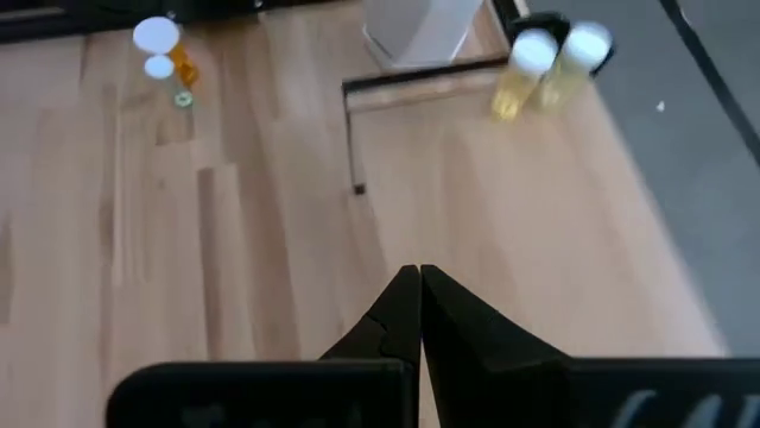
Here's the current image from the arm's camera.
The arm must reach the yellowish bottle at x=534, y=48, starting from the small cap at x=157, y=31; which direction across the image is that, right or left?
Right
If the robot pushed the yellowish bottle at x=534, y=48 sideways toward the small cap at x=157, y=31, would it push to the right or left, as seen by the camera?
Left
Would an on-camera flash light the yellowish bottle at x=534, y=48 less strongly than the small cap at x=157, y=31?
No
